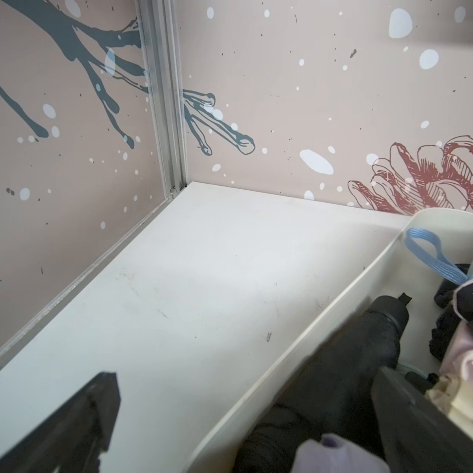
- Would lining up on the storage box at (336,323) mean heading right? Return a boolean.
- true
- What's the along-axis gap between the gripper tips and the storage box at (336,323)?
- 7.4 cm
